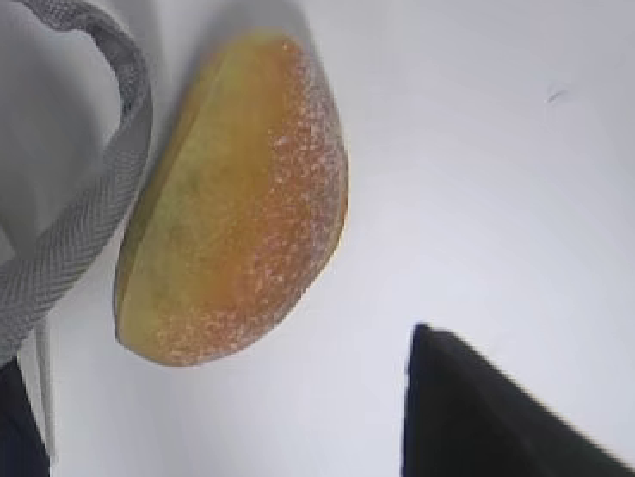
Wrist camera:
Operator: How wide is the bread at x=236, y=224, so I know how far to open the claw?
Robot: 6.2 cm.
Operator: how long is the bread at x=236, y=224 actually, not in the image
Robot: 11.0 cm.
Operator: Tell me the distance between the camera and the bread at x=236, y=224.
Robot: 25.0 cm.
